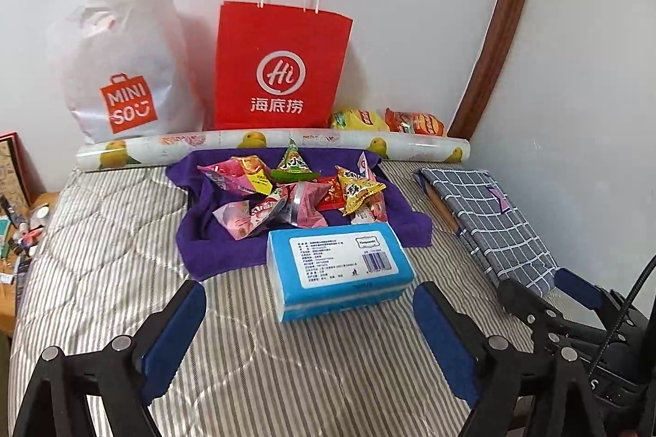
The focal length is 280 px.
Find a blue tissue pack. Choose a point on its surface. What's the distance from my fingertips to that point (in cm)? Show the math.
Where the fingertips would meet: at (308, 280), depth ≈ 13.1 cm
Blue tissue pack: at (338, 269), depth ≈ 29.1 cm
Ahead = object depth - fingertip depth = 29.1 - 13.1 = 16.0 cm
Right of the fingertips ≈ 3.0 cm
Down from the fingertips ≈ 3.1 cm
Total distance = sqrt(ahead^2 + right^2 + down^2) = sqrt(16.0^2 + 3.0^2 + 3.1^2) = 16.6 cm
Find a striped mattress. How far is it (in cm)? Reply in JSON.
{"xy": [268, 394], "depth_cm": 23.2}
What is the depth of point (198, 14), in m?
0.421
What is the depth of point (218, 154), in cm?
45.2
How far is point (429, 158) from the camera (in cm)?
61.8
